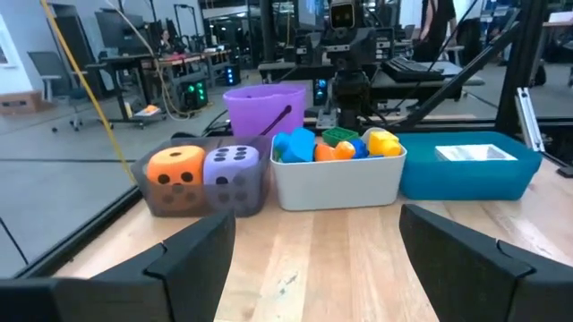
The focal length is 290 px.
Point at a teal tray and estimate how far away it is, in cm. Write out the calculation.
Pixel: (466, 179)
Edges: (405, 165), (539, 165)
Size in the image = 539 − 405 = 134 px
Real size ≈ 17.6 cm
Distance from the camera = focal length × real size ÷ size in the image = 290 × 17.6 ÷ 134 = 38.1 cm
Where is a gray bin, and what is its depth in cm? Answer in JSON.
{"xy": [336, 182], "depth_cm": 40.8}
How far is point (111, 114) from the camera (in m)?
4.350
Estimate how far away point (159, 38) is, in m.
4.167
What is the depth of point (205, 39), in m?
4.549
